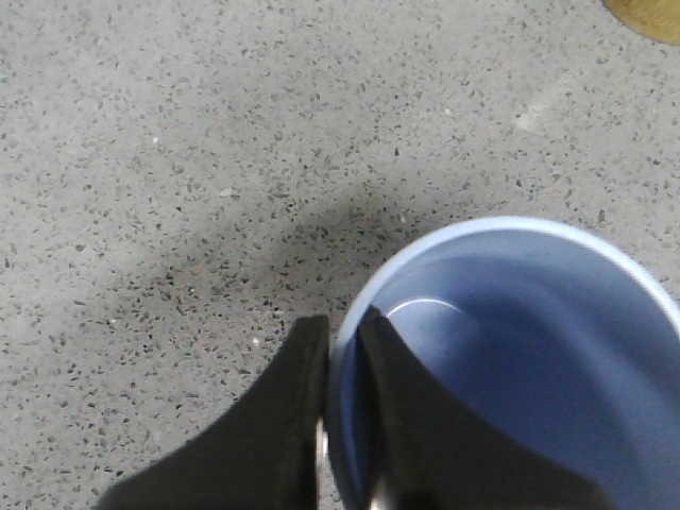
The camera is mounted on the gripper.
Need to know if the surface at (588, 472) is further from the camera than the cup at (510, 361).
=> nope
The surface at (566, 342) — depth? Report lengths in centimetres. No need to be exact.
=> 15 centimetres
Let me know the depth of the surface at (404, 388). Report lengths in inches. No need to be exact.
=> 3 inches
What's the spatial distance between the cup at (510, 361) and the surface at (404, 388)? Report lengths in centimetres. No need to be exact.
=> 10 centimetres
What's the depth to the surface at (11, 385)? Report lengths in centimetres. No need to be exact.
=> 20 centimetres
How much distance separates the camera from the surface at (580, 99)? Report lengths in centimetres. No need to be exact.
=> 23 centimetres
